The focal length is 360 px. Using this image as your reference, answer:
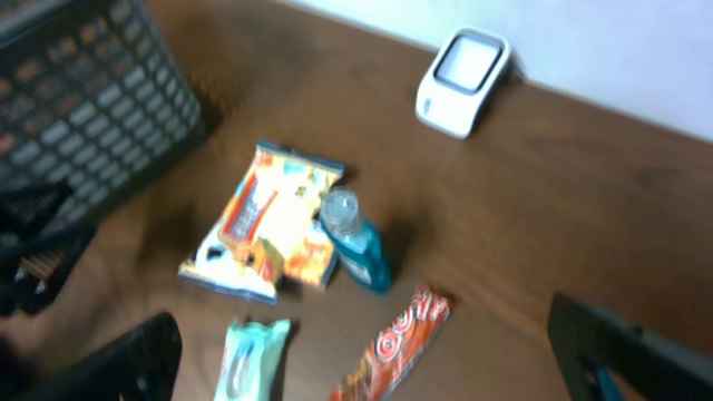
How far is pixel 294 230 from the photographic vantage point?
1.514ft

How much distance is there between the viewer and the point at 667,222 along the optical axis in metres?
0.423

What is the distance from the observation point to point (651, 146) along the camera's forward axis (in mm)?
473

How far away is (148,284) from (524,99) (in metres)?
0.596

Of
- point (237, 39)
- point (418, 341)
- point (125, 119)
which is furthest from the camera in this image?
point (237, 39)

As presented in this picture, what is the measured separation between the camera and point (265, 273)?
0.413 meters

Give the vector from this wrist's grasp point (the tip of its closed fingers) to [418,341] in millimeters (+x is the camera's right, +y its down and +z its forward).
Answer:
(69, 115, 285)

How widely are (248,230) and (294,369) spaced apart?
17.2 cm

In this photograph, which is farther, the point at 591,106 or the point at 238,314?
the point at 591,106

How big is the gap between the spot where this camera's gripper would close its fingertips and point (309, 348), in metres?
0.351

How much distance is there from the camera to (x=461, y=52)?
48.9cm

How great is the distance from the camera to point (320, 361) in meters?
0.405

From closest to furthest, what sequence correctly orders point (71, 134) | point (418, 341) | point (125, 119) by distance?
point (418, 341) → point (71, 134) → point (125, 119)

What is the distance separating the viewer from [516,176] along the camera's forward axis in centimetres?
48.1

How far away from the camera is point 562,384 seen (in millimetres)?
361

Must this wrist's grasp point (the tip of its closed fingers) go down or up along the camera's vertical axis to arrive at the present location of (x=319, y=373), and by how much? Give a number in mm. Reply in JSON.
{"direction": "down", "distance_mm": 159}

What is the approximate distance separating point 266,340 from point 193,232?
204mm

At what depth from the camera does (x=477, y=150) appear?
508 millimetres

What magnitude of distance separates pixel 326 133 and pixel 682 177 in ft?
1.550

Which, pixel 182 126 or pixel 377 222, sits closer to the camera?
pixel 377 222

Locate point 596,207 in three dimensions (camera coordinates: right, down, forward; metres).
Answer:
(0.302, 0.011, 0.445)

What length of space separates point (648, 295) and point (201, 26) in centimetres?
86.8

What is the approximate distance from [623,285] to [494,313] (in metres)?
0.146

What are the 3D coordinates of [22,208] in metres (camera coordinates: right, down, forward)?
(-0.337, 0.010, 0.365)

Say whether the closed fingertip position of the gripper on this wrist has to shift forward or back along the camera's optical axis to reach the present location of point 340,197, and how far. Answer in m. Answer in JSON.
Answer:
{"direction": "forward", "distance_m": 0.205}

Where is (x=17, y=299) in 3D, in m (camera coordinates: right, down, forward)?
(-0.274, 0.082, 0.292)

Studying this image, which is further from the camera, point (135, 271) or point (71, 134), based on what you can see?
point (135, 271)
